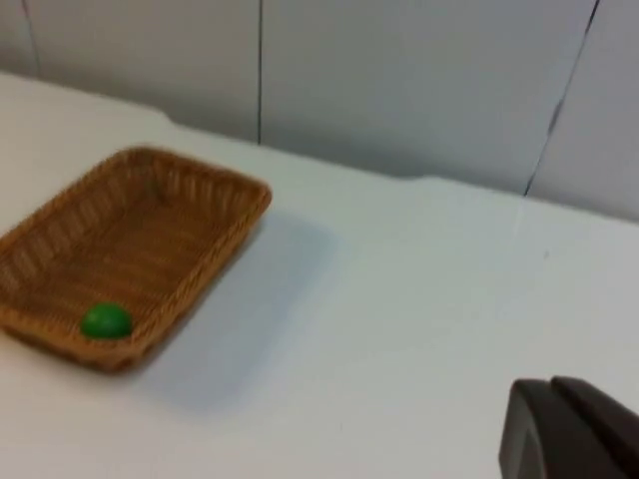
Say which is nearer to the lens: the ball seen at <105, 319> or the basket seen at <140, 231>.
the ball
Say which is nearer to the lens: the spot at <256, 413> or the spot at <529, 393>.
the spot at <529, 393>
Say which is nearer to the lens: the spot at <230, 409> or the spot at <584, 87>.
the spot at <230, 409>
Say which is nearer to the lens: the spot at <147, 356> or the spot at <347, 226>.
the spot at <147, 356>
Estimate how far from the lens the spot at <242, 371> is.
22.3 inches
Taking depth into account, what's the distance between the spot at <256, 413> and the ball seen at <105, 319>?
6.2 inches
I want to know how far the spot at <147, 356> is from the basket seen at <140, 231>.
7.2 inches
